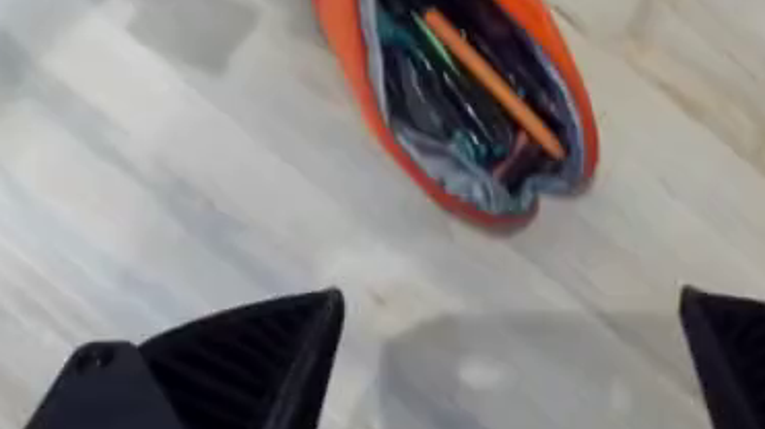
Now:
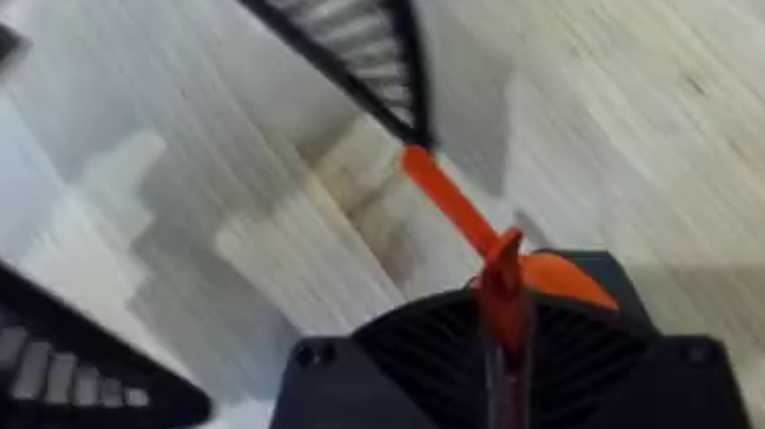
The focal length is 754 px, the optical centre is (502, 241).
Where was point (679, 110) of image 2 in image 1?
out of view
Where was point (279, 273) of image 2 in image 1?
out of view
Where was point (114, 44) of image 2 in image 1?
out of view
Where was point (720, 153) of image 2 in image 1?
out of view
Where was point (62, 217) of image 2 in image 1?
out of view
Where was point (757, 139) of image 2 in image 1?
out of view
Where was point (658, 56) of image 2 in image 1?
out of view
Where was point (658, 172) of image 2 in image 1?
out of view
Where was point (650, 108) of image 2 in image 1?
out of view
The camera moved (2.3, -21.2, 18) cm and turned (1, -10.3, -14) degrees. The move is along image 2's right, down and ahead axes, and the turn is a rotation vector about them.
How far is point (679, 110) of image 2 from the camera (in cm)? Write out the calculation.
In image 1: out of view, so can't triangulate
Estimated depth: about 30.2 cm
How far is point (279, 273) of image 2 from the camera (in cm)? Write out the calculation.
In image 1: out of view, so can't triangulate
Estimated depth: about 31.4 cm
